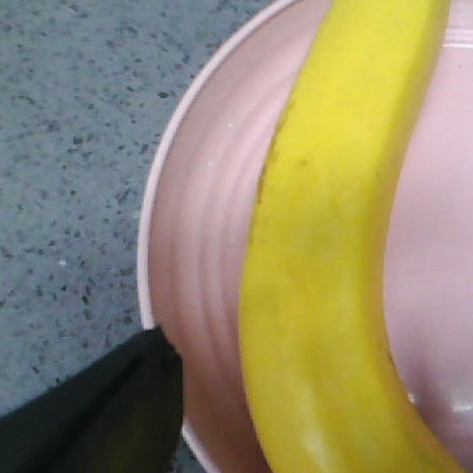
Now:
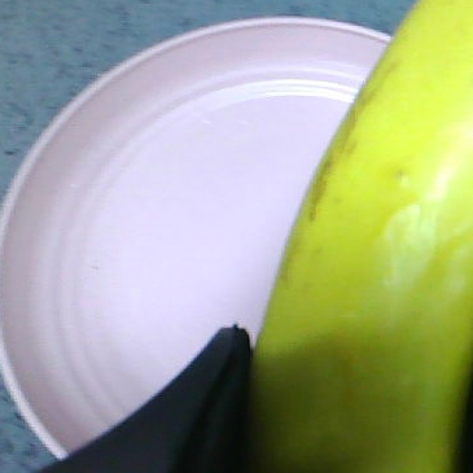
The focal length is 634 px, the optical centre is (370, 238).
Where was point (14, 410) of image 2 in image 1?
hidden
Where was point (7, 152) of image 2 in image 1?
[168, 90]
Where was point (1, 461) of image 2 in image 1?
hidden
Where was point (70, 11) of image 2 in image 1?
out of view
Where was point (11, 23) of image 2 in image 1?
out of view
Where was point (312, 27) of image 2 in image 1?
out of view
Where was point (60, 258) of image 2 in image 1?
[228, 237]
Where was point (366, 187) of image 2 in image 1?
moved
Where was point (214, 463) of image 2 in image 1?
on the gripper
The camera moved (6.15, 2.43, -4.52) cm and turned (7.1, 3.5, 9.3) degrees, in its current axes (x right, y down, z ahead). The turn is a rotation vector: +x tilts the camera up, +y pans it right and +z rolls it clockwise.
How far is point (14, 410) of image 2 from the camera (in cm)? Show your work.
In image 1: hidden, so can't triangulate
Depth ≈ 22.4 cm
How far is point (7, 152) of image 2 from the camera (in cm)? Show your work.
In image 1: (168, 90)
Lens distortion: small
With the camera's turn undone = (168, 90) rotated by (-7.1, -3.5, -9.3) degrees = (113, 206)
Parallax in x = 113 − 7 = 106 px
Pixels from centre = 113 − 370 = -257 px
Depth = (focal length × move right − pixels from centre × move ahead) / parallax = (634 × 6.15 − (-257) × (-4.52)) / 106 = (3899.1 − 1161.64) / 106 = 2737.46 / 106 = 25.8 cm
